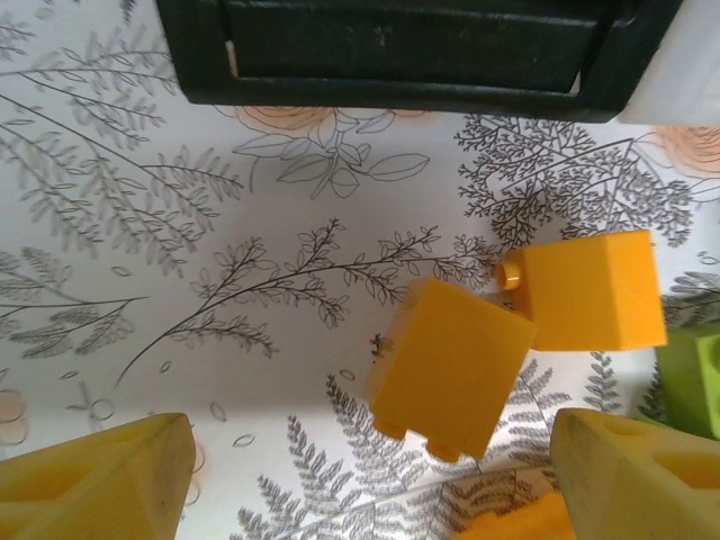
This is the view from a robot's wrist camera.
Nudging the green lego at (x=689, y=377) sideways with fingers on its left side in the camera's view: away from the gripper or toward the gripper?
away from the gripper

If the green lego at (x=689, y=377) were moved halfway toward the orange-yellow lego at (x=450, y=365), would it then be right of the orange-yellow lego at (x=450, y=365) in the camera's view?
yes

